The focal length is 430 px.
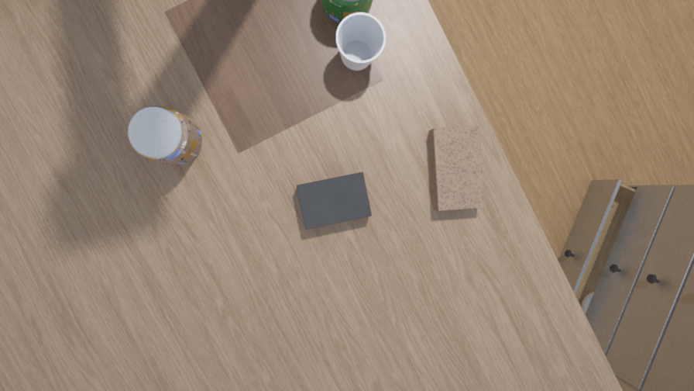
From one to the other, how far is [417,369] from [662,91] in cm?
158.4

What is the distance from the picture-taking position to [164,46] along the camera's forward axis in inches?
27.31

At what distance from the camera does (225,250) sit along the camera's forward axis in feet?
2.312

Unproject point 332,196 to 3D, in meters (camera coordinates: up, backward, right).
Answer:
(-0.002, -0.679, -0.023)

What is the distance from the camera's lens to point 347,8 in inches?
25.31

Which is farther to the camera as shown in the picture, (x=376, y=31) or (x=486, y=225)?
(x=486, y=225)

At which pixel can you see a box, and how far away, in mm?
(334, 200), 679 mm

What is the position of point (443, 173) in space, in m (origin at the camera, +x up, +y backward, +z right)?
(0.035, -0.690, 0.154)

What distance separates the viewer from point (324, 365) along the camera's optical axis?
28.21 inches

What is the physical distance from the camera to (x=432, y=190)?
71.9cm

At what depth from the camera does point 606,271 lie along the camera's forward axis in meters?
1.450

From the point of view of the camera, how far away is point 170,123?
0.600 metres

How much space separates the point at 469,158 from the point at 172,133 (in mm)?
450

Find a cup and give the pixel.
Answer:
(360, 39)

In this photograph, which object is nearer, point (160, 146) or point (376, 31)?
point (160, 146)

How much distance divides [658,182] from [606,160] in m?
0.227

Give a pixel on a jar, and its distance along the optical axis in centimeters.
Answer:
(164, 135), 60.0 centimeters

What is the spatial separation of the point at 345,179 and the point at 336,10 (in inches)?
10.18

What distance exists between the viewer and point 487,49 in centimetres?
160.7
